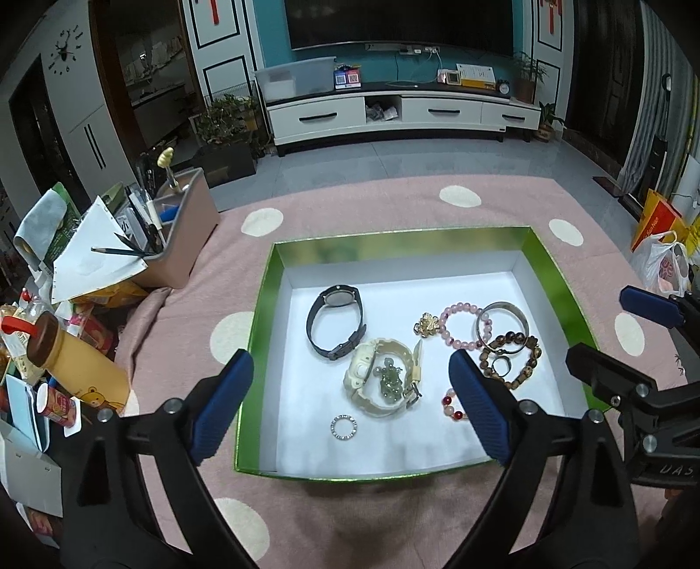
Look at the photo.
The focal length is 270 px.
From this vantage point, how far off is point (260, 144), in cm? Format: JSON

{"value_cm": 162.7}

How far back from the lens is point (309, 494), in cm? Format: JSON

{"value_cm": 16.5}

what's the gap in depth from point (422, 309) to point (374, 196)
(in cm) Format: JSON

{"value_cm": 15.0}

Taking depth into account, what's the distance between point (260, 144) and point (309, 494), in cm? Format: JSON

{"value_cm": 192.1}

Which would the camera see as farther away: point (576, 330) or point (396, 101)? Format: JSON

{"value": "point (396, 101)"}

